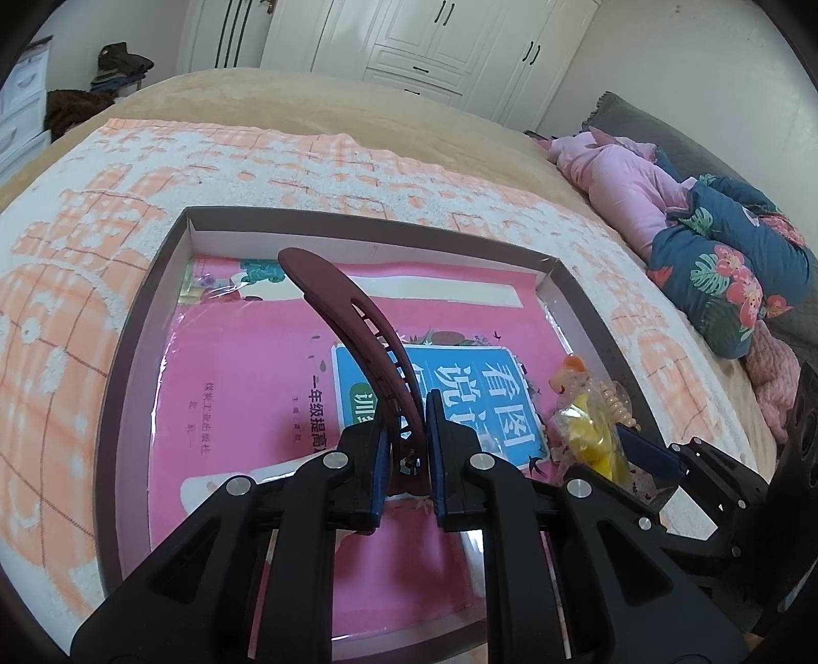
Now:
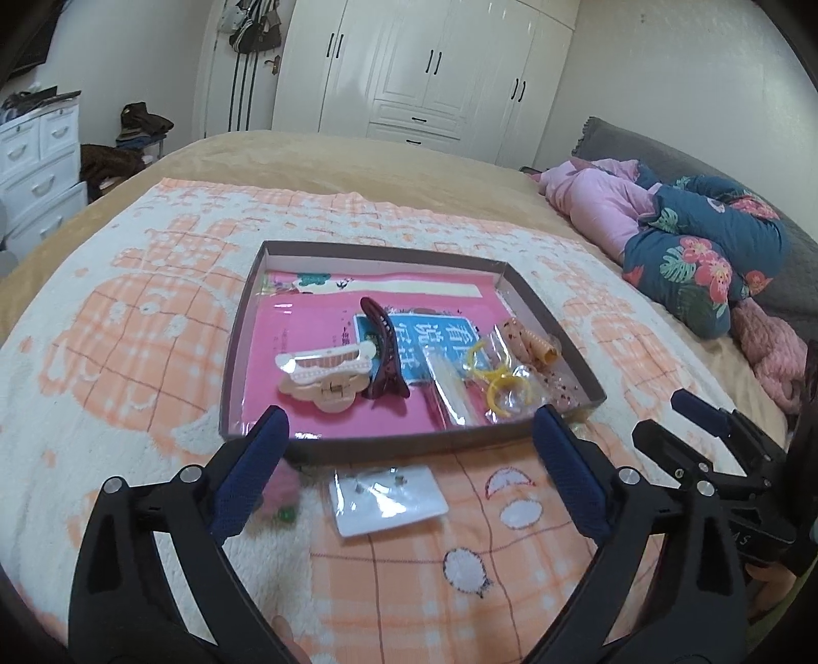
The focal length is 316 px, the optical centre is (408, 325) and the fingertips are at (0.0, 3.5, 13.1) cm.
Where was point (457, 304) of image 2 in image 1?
[493, 322]
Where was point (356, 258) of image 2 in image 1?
[338, 236]
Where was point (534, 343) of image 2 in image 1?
[605, 404]
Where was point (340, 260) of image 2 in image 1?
[312, 240]
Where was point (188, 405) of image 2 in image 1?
[80, 531]
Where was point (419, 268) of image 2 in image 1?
[434, 257]
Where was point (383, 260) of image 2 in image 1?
[381, 242]
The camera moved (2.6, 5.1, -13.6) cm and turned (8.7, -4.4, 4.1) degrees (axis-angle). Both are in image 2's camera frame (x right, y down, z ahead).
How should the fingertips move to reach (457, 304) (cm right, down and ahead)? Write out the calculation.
Match in image 1: (493, 322)
Lens distortion: small
Without the rotation = (493, 322) rotated by (-8.7, 4.4, -4.1) degrees = (522, 364)
Disparity in x = 522 − 457 = 65 px
Pixels from centre = 522 − 408 = 114 px
Depth = (focal length × move right − pixels from centre × move ahead) / disparity = (316 × 2.6 − 114 × (-13.6)) / 65 = (821.6 − (-1550.4)) / 65 = 2372 / 65 = 36.5 cm
Right of the camera = (x − centre x) × depth / focal length = (457 − 408) × 36.5 / 316 = 5.7 cm
Down from the camera = (y − centre y) × depth / focal length = (304 − 325) × 36.5 / 316 = -2.4 cm
Offset = (right, down, depth) − fingertips = (5.7, -2.4, 36.5) − (0.0, 3.5, 13.1) = (5.7, -5.9, 23.4) cm
If I closed now, would that point be between the fingertips? no
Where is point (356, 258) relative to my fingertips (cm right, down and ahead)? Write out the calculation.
Match in image 1: (338, 236)
Lens distortion: small
Without the rotation = (338, 236) rotated by (-8.7, 4.4, -4.1) degrees = (361, 291)
Disparity in y = 291 − 258 = 33 px
Pixels from centre = 291 − 325 = -34 px
Depth = (focal length × move down − pixels from centre × move ahead) / disparity = (316 × 5.1 − (-34) × (-13.6)) / 33 = (1611.6 − 462.4) / 33 = 1149.2 / 33 = 34.8 cm
Right of the camera ≈ -5.9 cm
Down from the camera ≈ -7.6 cm
Offset = (right, down, depth) − fingertips = (-5.9, -7.6, 34.8) − (0.0, 3.5, 13.1) = (-5.9, -11.1, 21.7) cm
If I closed now, would that point be between the fingertips? no
